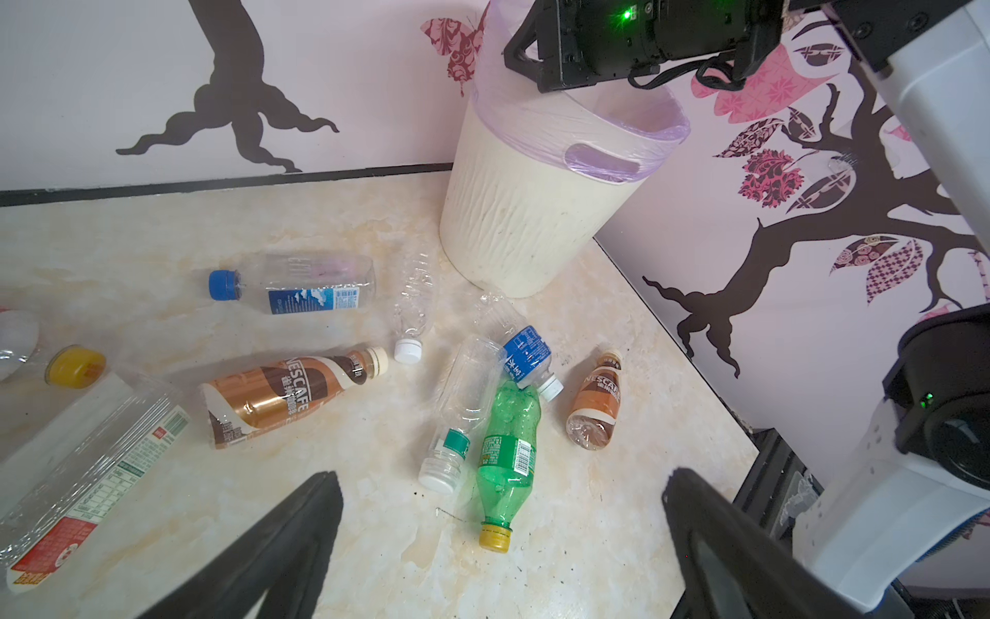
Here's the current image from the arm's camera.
left or right the blue-capped bottle at (x=299, y=290): Left.
the short brown-labelled bottle at (x=595, y=402) left or right of hand: Right.
the blue-labelled bottle at (x=528, y=359) separation from fingertips: 35.8 centimetres.
the long brown-labelled bottle at (x=288, y=397) vs the bin at (x=515, y=213) closer to fingers: The long brown-labelled bottle.
claw tip to the green bottle at (x=508, y=444) distance: 29.6 centimetres.
the short brown-labelled bottle at (x=595, y=402) camera distance: 45.1 centimetres.
